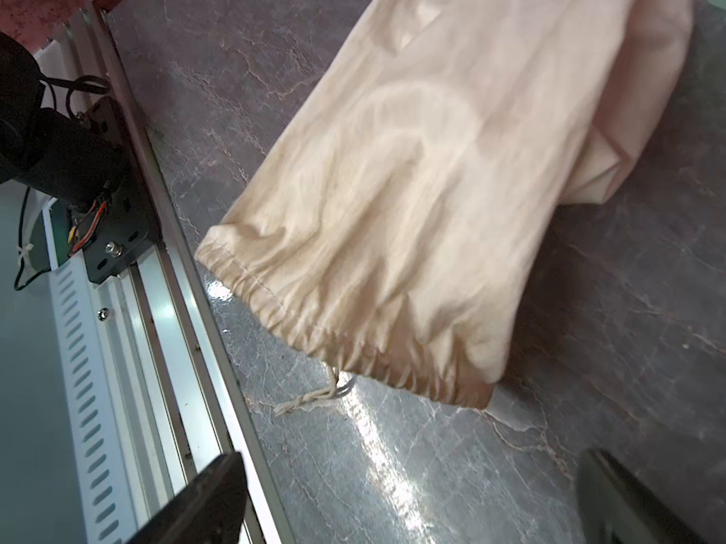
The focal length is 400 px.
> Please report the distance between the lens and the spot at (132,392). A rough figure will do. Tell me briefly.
Seen from the camera, the spot at (132,392) lies at a depth of 32 cm.
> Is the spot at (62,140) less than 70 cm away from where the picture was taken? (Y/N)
Y
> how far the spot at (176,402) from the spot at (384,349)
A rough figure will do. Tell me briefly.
The real-world distance between the spot at (176,402) and the spot at (384,349) is approximately 22 cm.
